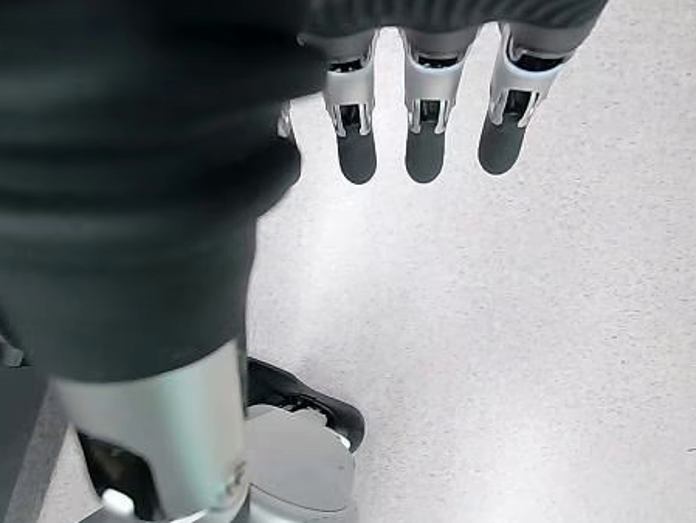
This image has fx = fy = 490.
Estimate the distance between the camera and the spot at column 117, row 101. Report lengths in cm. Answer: 4.9
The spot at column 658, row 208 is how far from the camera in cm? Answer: 56.1
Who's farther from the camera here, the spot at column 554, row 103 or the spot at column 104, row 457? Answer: spot at column 554, row 103
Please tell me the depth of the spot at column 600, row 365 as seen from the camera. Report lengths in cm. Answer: 54.6
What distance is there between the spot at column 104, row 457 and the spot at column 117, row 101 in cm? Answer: 5.7
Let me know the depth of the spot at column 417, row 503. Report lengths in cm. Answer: 53.7
